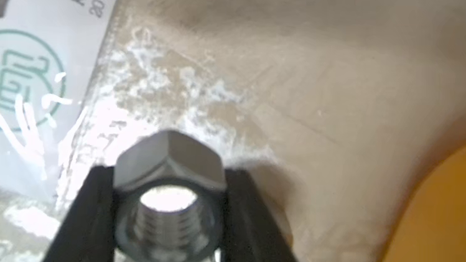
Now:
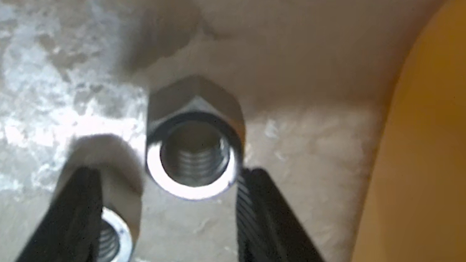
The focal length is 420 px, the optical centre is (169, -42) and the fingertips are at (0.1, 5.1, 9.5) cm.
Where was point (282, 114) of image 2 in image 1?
[317, 228]
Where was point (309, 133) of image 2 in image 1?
[336, 246]
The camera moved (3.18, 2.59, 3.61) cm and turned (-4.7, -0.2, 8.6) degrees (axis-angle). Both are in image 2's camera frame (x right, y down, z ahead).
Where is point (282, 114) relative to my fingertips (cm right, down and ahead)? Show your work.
Same point in image 1: (317, 228)
Lens distortion: small
With the camera's turn undone = (317, 228) rotated by (4.7, 0.2, -8.6) degrees = (346, 158)
Shift in x = 346 - 282 = 64 px
Pixels from centre = 346 - 169 = 177 px
Depth = (focal length * move right - pixels from centre * move ahead) / shift = (420 * 3.18 - 177 * 3.61) / 64 = (1335.6 - 638.97) / 64 = 696.63 / 64 = 10.9 cm
Right of the camera ~ 3.0 cm
Down from the camera ~ 3.8 cm
From the fingertips = (right, down, depth) - fingertips = (3.0, 3.8, 10.9) - (0.1, 5.1, 9.5) = (2.9, -1.3, 1.4) cm
Between the fingers? no
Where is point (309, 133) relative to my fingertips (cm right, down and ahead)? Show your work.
Same point in image 1: (336, 246)
Lens distortion: small
With the camera's turn undone = (336, 246) rotated by (4.7, 0.2, -8.6) degrees = (366, 172)
Shift in x = 366 - 309 = 57 px
Pixels from centre = 366 - 169 = 197 px
Depth = (focal length * move right - pixels from centre * move ahead) / shift = (420 * 3.18 - 197 * 3.61) / 57 = (1335.6 - 711.17) / 57 = 624.43 / 57 = 11.0 cm
Right of the camera ~ 3.7 cm
Down from the camera ~ 4.3 cm
From the fingertips = (right, down, depth) - fingertips = (3.7, 4.3, 11.0) - (0.1, 5.1, 9.5) = (3.6, -0.8, 1.5) cm
Between the fingers? no
